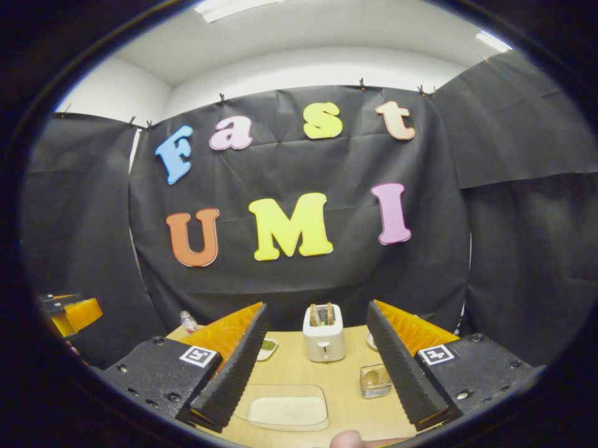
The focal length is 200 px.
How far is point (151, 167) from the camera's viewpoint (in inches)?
32.26

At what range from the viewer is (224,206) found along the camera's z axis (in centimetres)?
91.6

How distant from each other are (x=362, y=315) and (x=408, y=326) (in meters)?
0.906

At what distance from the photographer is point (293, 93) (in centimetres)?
95.3

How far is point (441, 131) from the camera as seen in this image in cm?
86.6

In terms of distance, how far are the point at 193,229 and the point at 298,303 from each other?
2.119 ft

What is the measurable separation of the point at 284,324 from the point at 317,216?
24.14 inches

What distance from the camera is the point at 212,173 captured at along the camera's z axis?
35.97 inches

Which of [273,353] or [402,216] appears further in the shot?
[402,216]

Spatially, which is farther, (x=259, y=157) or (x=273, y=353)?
(x=259, y=157)

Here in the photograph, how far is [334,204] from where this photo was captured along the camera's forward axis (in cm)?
91.2

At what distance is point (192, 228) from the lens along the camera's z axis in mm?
894

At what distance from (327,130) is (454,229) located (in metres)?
0.889

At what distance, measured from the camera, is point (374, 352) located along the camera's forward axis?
516 mm

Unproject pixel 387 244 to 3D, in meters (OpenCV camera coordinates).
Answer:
(0.406, 0.106, 0.859)

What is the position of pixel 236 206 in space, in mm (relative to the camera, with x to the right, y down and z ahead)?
(-300, -93, 925)

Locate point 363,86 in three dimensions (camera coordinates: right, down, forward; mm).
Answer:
(394, -1029, 954)

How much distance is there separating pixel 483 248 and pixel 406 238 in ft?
1.458

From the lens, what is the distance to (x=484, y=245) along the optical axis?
2.159 feet

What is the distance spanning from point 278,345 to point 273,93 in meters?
1.465
